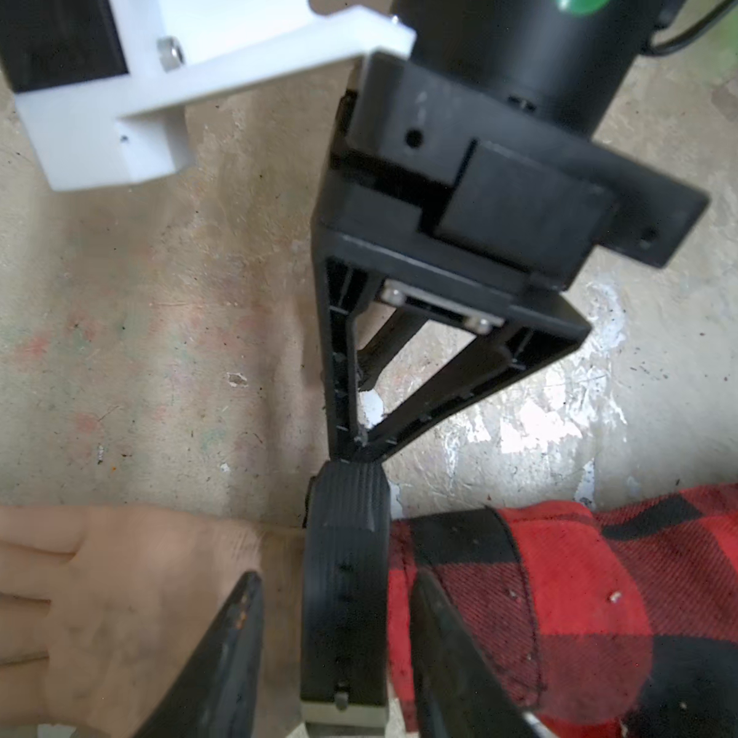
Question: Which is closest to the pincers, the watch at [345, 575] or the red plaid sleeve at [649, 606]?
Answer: The watch

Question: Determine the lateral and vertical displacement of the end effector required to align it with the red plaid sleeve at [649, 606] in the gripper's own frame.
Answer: Right: 9.5 cm, down: 3.3 cm

